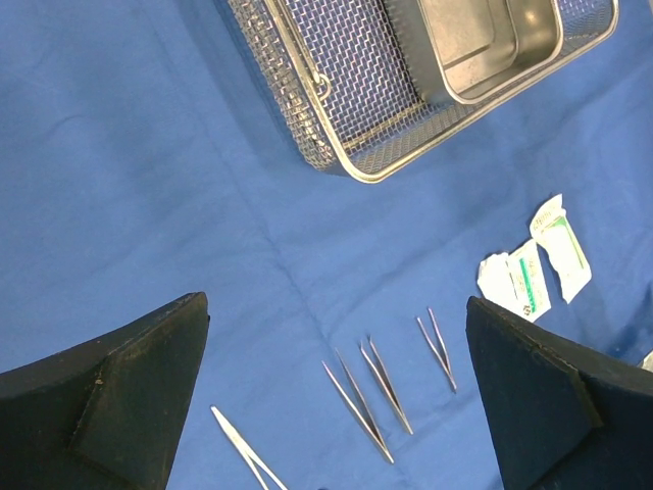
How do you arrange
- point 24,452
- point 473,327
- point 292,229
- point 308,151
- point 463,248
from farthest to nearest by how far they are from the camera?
point 463,248, point 292,229, point 308,151, point 473,327, point 24,452

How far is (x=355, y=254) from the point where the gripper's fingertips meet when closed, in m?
0.229

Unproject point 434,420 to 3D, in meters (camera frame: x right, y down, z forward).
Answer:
(0.109, 0.177, 0.439)

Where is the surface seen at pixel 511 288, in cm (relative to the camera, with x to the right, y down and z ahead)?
(20.1, 4.7, 46.8)

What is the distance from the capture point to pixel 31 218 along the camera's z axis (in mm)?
267

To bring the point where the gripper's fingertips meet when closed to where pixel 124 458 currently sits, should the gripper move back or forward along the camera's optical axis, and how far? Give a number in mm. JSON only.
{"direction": "back", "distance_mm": 55}

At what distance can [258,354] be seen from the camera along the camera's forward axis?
344 millimetres

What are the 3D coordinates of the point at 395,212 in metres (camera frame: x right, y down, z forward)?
(0.062, -0.029, 0.391)

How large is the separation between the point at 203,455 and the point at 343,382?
4.92 inches

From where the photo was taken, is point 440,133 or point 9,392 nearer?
point 9,392

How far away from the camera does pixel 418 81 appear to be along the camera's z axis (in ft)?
1.209

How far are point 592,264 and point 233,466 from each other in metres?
0.478

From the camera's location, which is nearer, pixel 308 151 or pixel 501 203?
pixel 308 151

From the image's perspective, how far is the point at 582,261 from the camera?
0.517 m

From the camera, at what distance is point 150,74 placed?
290 millimetres

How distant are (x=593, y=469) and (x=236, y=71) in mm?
311

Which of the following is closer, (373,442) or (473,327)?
(473,327)

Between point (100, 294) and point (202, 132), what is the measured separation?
5.00 inches

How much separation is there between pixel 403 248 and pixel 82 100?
269 millimetres

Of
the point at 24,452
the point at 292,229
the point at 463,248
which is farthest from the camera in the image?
the point at 463,248

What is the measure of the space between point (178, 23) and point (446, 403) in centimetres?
40.8

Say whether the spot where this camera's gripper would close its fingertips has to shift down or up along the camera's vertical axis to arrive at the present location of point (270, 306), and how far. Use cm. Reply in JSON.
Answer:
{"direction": "down", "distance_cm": 2.9}

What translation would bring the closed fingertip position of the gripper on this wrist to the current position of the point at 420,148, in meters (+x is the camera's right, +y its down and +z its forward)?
(0.065, -0.088, 0.166)

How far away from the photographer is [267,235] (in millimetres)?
338

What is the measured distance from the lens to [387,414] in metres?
0.410

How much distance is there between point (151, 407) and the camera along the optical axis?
0.106 metres

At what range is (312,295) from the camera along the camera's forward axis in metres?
0.361
